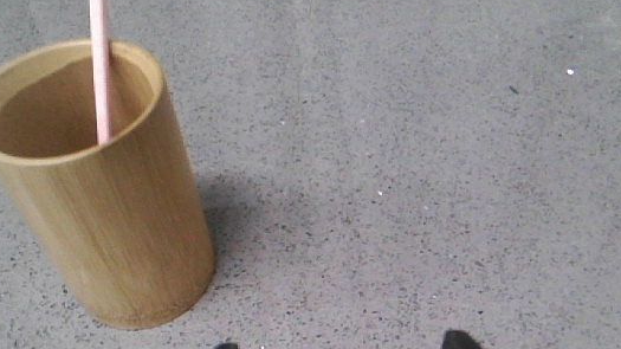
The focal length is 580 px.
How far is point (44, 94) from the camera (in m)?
0.275
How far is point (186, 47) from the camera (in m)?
0.493
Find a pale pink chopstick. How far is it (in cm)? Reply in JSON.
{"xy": [99, 47], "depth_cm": 26.7}
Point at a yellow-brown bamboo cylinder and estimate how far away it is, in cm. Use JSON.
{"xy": [102, 187], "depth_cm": 23.6}
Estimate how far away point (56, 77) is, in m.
0.275
